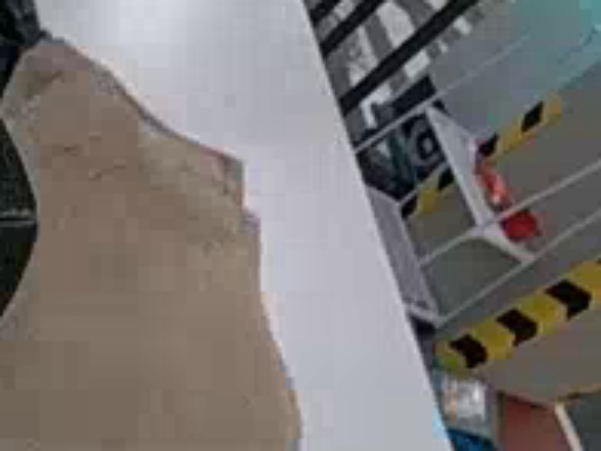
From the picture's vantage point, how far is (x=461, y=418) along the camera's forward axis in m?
2.057

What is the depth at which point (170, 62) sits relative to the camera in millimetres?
528

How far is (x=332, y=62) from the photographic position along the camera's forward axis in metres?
3.296

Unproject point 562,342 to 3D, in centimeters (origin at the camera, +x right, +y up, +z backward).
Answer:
(88.0, -39.4, -231.3)

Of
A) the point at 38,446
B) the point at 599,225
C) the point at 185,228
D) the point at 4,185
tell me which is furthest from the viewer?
the point at 599,225

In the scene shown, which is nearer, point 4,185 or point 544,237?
point 4,185

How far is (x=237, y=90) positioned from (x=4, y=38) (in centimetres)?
26.1

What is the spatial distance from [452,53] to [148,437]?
2.700m

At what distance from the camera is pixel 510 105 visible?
8.240ft

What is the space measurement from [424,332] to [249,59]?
6.199 ft

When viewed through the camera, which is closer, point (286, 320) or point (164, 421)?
point (164, 421)

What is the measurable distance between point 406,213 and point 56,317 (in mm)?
2429

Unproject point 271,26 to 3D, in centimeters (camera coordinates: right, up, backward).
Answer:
(-3.3, 21.4, -71.1)

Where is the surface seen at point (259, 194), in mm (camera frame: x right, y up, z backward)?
(-33, 24, -510)

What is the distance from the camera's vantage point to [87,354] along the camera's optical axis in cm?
28.6

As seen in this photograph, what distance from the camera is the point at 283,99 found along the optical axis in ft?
2.069

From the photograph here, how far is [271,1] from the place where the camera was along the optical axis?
0.752 metres

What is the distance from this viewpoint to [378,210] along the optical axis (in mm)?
2531

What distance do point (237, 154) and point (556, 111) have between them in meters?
2.050

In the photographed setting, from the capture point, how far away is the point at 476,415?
2.074 metres

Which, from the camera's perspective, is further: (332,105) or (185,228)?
(332,105)

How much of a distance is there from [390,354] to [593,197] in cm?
181.8

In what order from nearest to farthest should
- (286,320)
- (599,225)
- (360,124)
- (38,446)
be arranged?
1. (38,446)
2. (286,320)
3. (599,225)
4. (360,124)
